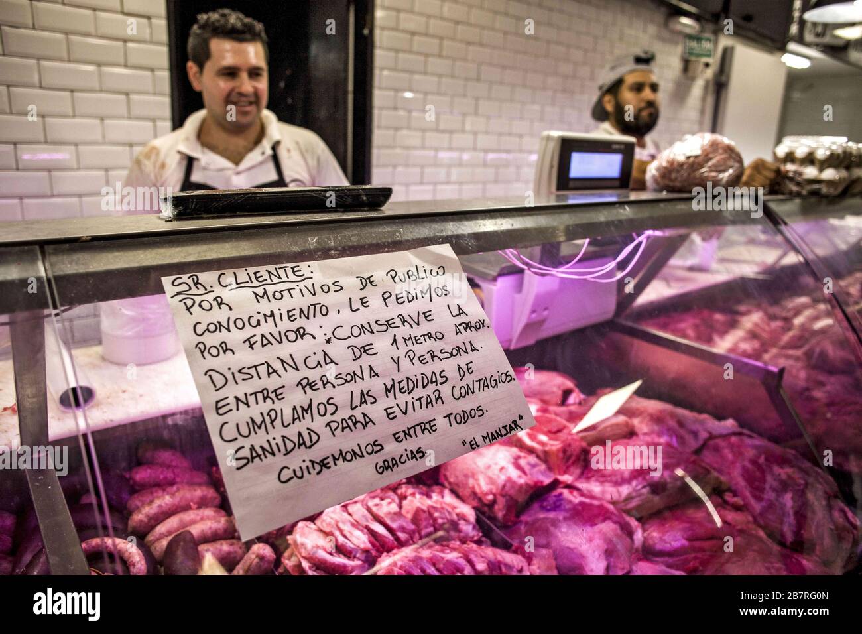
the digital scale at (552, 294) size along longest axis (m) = 0.453
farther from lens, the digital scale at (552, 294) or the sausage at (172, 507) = digital scale
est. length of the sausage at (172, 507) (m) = 0.128
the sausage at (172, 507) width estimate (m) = 0.031
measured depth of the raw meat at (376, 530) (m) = 1.046
